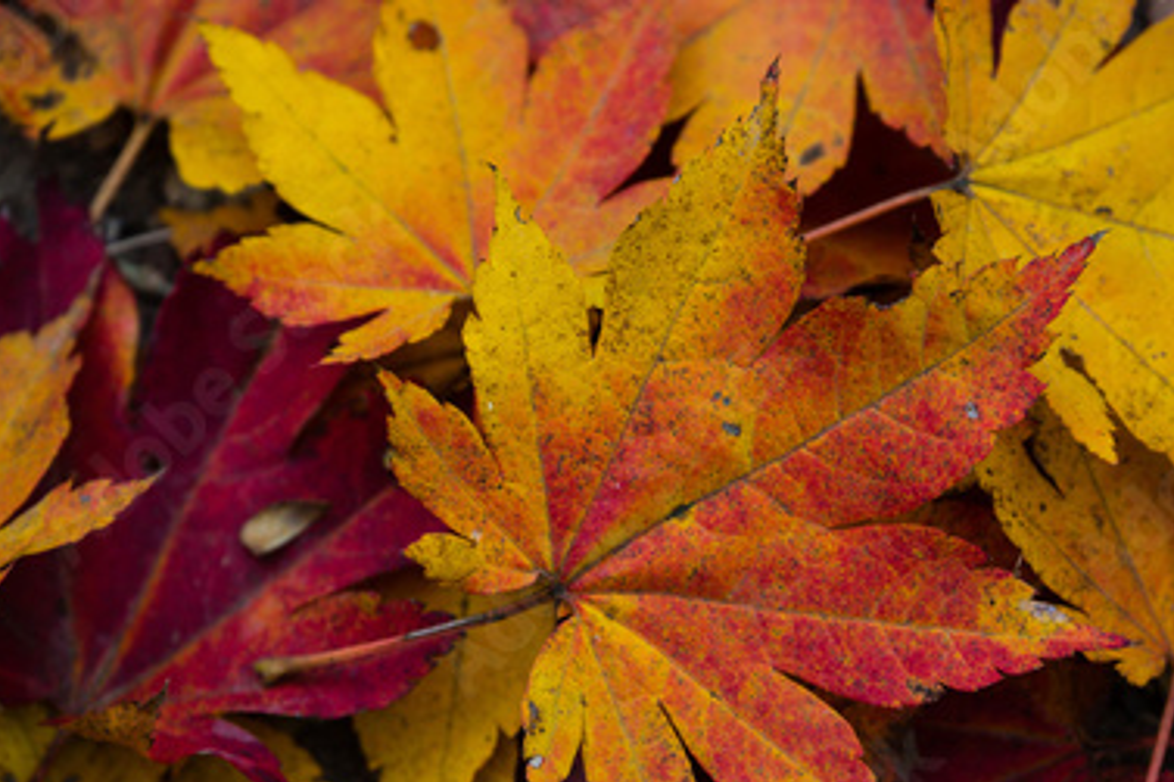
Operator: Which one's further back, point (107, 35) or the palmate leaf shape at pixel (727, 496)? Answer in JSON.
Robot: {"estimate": "point (107, 35)"}
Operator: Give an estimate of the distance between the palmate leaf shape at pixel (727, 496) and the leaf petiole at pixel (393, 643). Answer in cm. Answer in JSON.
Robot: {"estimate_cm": 4.9}
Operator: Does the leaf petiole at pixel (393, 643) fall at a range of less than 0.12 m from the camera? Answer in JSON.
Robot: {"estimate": false}
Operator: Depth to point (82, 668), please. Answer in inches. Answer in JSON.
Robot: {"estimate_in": 8.8}
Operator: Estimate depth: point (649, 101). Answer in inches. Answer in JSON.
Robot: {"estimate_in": 8.6}
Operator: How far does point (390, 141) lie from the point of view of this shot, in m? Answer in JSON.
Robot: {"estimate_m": 0.220}
